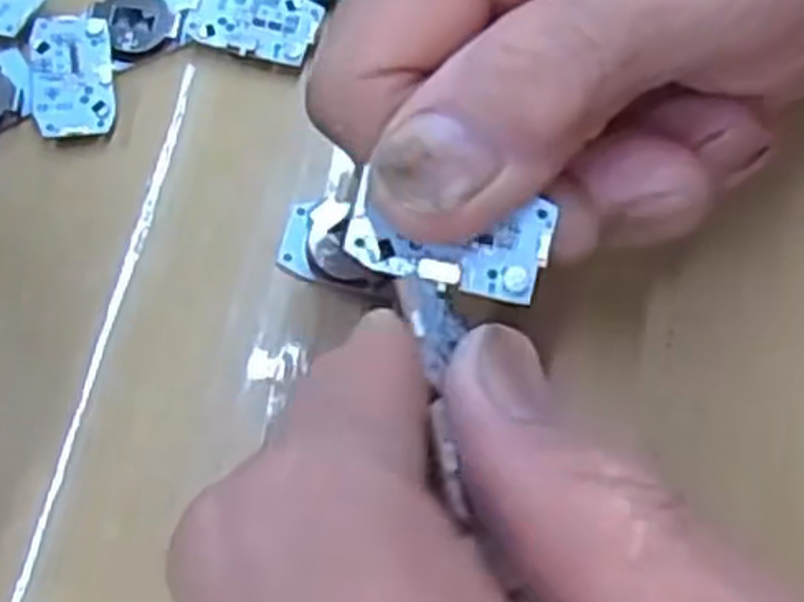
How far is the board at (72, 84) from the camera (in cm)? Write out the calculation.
Opposite edges: (72, 15), (72, 137)
Real size ≈ 2.8 cm
Apparent size = 137 − 15 = 122 px
Focal length ≈ 1050 px
Depth = focal length × real size / apparent size = 1050 × 2.8 / 122 = 24.1 cm
